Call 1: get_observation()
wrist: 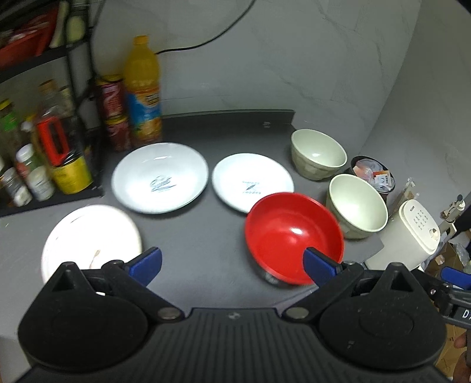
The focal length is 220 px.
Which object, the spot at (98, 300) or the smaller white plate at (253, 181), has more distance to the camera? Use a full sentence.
Comparing the smaller white plate at (253, 181) and the spot at (98, 300), the more distant object is the smaller white plate at (253, 181).
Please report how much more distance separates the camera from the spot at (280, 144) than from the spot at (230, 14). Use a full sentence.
The range offset of the spot at (280, 144) beyond the spot at (230, 14) is 222 millimetres.
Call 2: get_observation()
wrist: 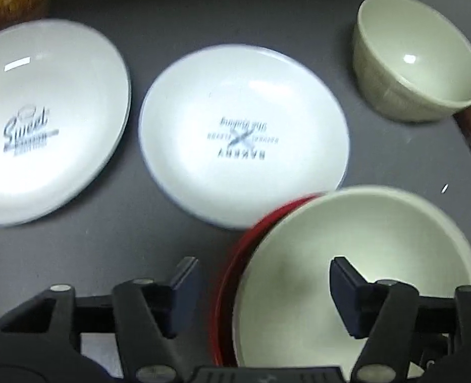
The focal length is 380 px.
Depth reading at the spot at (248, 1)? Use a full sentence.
From the lens, the spot at (248, 1) is about 404 millimetres away.
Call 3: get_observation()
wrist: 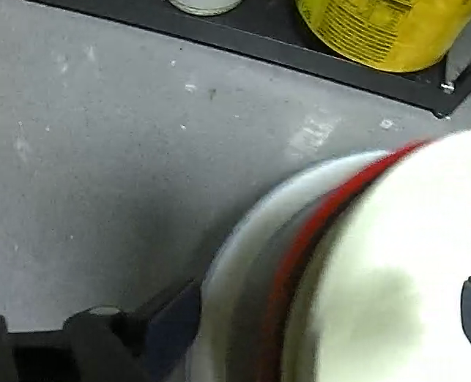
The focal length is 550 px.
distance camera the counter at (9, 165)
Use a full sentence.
The photo places the counter at (9, 165) at a depth of 267 millimetres.
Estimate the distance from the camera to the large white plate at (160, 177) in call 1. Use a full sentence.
The large white plate at (160, 177) in call 1 is at a depth of 461 millimetres.
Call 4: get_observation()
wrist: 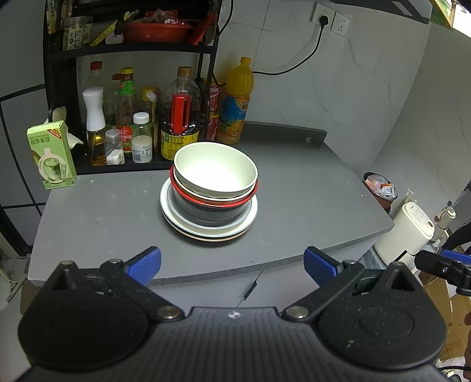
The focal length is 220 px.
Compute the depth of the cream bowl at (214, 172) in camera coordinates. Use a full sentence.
The cream bowl at (214, 172) appears at a camera distance of 439 millimetres.
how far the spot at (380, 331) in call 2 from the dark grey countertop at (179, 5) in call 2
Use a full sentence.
The 3D distance between the spot at (380, 331) in call 2 and the dark grey countertop at (179, 5) in call 2 comes to 403 millimetres.
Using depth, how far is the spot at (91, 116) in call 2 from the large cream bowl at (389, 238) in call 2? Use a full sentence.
The distance separating the spot at (91, 116) in call 2 and the large cream bowl at (389, 238) in call 2 is roughly 250 millimetres.
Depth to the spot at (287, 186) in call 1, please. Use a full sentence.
The spot at (287, 186) in call 1 has a depth from the camera of 466 millimetres.
